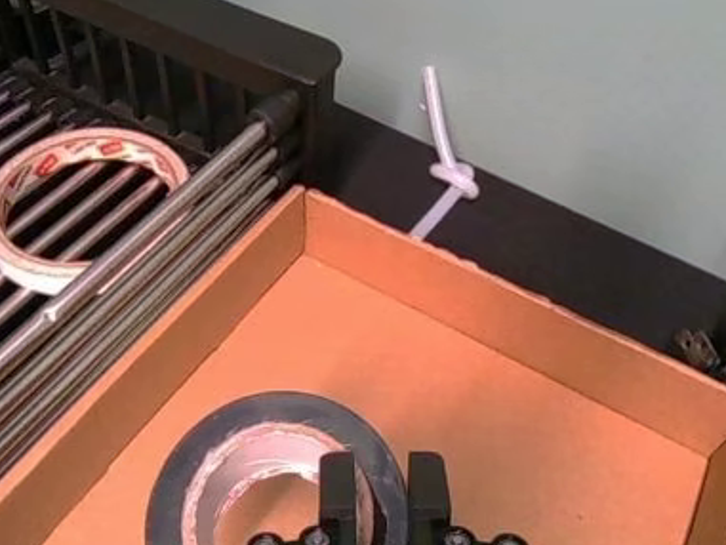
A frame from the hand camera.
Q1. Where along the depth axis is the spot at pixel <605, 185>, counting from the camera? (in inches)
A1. 14 inches

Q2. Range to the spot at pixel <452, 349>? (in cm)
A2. 31 centimeters

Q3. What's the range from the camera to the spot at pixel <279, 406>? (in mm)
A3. 189 millimeters

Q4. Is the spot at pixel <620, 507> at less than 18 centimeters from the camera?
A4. no

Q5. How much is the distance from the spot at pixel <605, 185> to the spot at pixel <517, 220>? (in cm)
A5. 4 centimeters

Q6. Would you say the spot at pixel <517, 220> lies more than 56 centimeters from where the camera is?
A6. no

